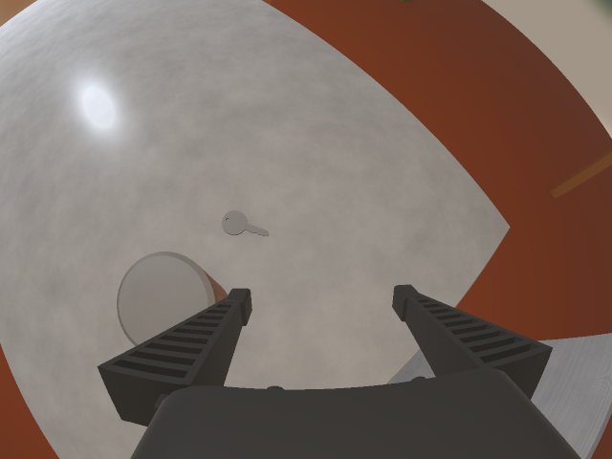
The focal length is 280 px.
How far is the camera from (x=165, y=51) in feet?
1.266

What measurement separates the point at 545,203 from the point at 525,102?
3.193 ft

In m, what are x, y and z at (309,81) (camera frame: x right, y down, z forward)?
(0.005, -0.226, 0.394)

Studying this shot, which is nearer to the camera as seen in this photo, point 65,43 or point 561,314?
point 65,43

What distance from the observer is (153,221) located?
11.46 inches

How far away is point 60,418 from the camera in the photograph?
0.628 feet

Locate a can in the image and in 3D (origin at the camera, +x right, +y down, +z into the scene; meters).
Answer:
(163, 295), at (-0.094, 0.043, 0.167)

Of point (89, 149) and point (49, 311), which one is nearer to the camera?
point (49, 311)

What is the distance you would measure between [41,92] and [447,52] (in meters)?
2.280

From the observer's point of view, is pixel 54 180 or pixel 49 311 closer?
pixel 49 311

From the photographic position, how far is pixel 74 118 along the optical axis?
32.0cm

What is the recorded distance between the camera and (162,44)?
1.285 ft

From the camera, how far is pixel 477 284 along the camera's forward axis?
1.042 m

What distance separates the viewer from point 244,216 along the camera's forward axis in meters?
0.306

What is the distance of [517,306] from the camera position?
3.403 ft

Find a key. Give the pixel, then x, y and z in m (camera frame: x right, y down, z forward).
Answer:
(239, 225), at (-0.072, -0.005, 0.302)

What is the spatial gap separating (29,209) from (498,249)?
155.9 centimetres

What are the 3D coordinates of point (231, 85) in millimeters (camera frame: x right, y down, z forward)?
(-109, -213, 372)

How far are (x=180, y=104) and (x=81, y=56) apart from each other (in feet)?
1.058
